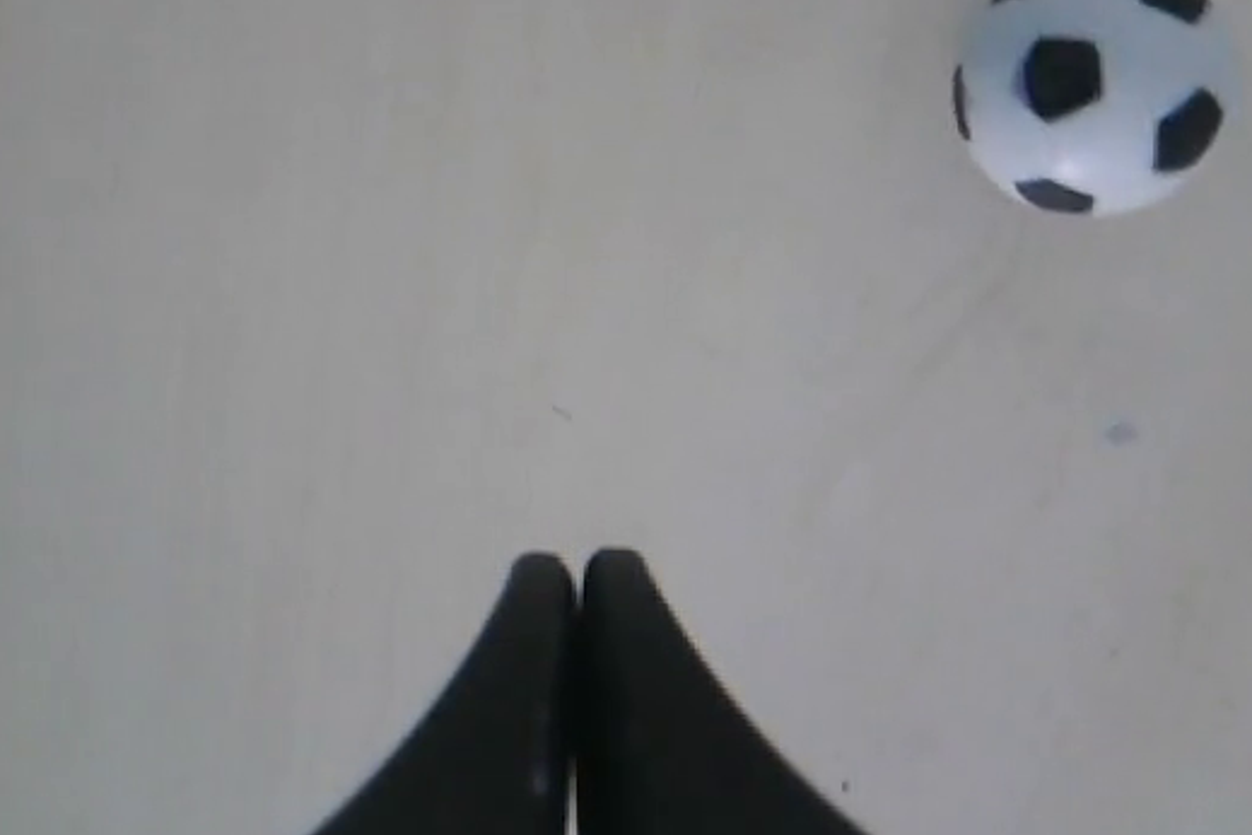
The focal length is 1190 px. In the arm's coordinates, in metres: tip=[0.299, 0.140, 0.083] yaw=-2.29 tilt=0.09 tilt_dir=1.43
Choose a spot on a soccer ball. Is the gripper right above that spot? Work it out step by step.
Soccer ball: pixel (1098, 63)
Where the gripper would land: (619, 315)
Error right in the picture ~ 0.058 m
Error up in the picture ~ 0.051 m
Picture right, in the arm's axes = (cos(yaw), sin(yaw)) = (cos(-2.29), sin(-2.29)) = (-0.659, -0.752)
Picture up, in the arm's axes = (-sin(yaw), cos(yaw)) = (0.752, -0.659)
Move = error right * picture right + error up * picture up = 0.058 * (-0.659, -0.752) + 0.051 * (0.752, -0.659) = (0.000, -0.077) m
Goal = tip + move = (0.299, 0.140) + (0.000, -0.077) = (0.299, 0.063) m
Length of the move = sqrt(0.000**2 + (-0.077)**2) = 0.077 m
Lined up (within 0.02 m)? 0.077 >= 0.02, so no
